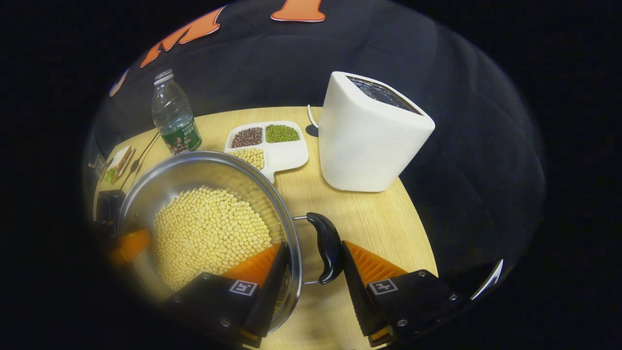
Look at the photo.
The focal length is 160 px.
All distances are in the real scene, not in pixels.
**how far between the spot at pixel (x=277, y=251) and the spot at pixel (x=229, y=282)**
around 5.8 cm

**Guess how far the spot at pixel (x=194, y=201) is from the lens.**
around 18.9 cm

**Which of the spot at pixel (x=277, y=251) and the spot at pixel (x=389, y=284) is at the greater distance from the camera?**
the spot at pixel (x=277, y=251)

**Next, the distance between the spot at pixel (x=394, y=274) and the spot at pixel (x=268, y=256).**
around 9.1 cm

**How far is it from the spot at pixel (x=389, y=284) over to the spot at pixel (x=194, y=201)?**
around 24.6 cm

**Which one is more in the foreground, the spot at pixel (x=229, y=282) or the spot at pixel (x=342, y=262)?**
the spot at pixel (x=229, y=282)

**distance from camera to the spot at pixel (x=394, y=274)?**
around 7.5 cm

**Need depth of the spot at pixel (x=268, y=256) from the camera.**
around 11.1 cm

